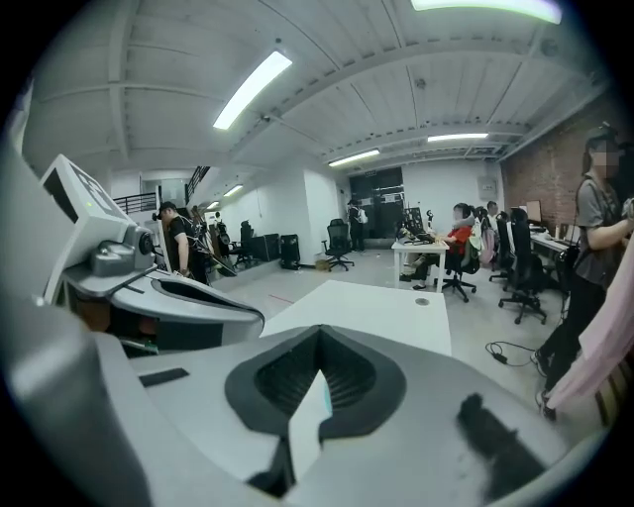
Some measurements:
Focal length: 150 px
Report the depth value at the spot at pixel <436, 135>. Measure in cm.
194.3 centimetres.
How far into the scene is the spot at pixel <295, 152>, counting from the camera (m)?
3.375 metres.
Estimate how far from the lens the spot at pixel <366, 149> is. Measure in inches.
121.1 inches.
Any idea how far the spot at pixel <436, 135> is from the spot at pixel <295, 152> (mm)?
3196 millimetres.
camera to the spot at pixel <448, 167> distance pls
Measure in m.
3.092 metres.
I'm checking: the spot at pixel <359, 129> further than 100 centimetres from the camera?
Yes.
